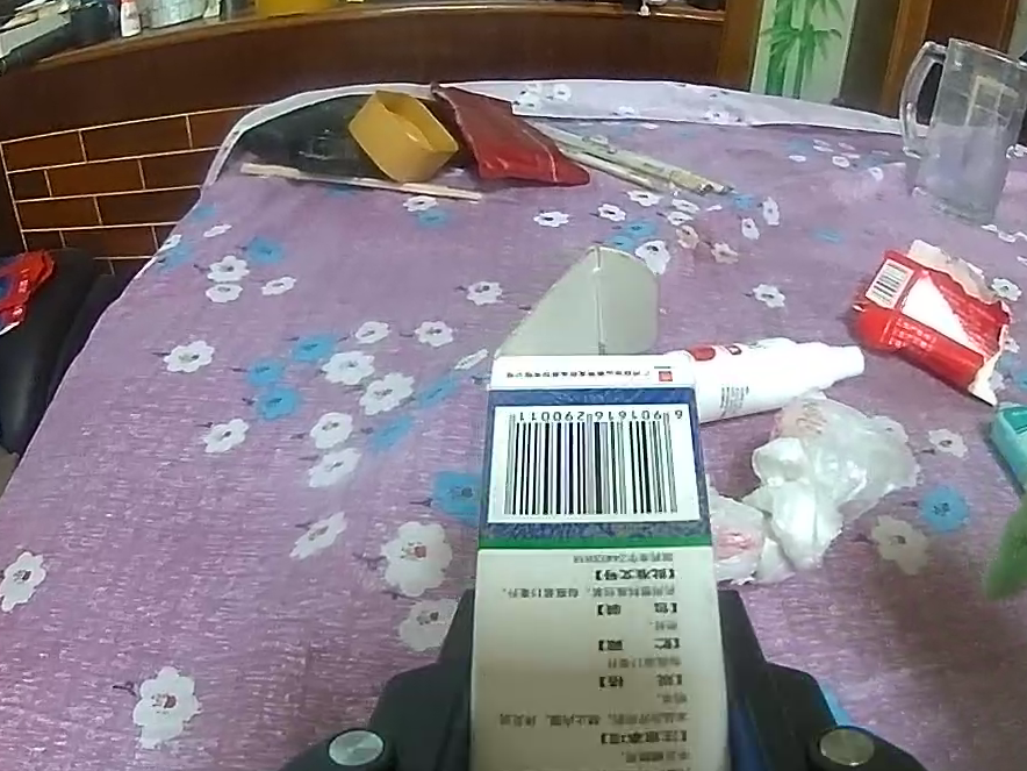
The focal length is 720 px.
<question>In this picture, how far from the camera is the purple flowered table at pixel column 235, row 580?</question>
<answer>8.3 in.</answer>
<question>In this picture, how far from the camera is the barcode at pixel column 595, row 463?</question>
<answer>4.4 in.</answer>
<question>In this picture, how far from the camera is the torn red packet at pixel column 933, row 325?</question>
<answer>14.0 in.</answer>
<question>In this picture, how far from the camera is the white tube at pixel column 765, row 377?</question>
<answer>11.3 in.</answer>
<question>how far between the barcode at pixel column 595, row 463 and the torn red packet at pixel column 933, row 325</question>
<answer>12.2 in.</answer>
